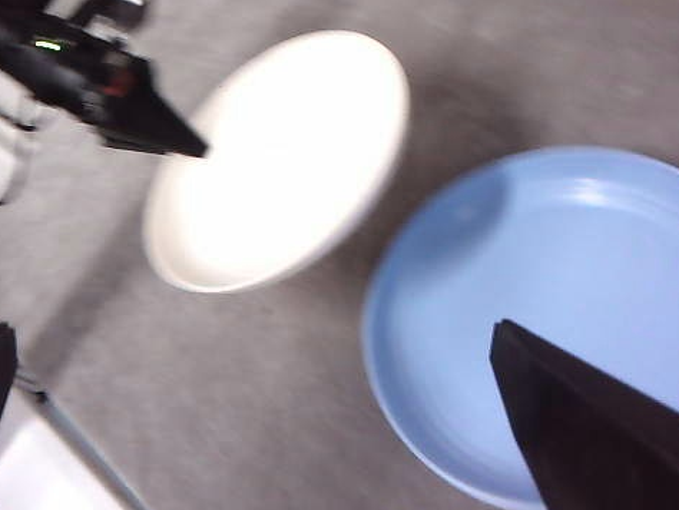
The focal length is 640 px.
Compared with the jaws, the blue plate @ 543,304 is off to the right.
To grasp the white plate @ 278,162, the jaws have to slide right.
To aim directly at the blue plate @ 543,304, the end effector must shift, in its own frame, down.
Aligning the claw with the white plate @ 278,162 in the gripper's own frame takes 1.7 cm to the right and 7.1 cm down.
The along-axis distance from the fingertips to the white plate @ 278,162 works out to 31.0 cm.
